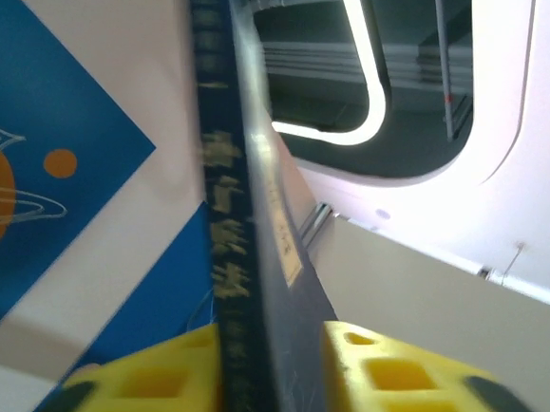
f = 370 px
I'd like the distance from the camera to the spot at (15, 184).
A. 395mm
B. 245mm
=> A
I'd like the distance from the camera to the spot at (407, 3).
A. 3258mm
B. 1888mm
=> B
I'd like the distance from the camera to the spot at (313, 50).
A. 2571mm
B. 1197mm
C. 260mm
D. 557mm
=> A
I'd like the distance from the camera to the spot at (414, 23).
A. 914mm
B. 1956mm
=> B
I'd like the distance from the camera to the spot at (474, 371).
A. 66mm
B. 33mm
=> A
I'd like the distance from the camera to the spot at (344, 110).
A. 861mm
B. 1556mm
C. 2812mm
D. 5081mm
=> C
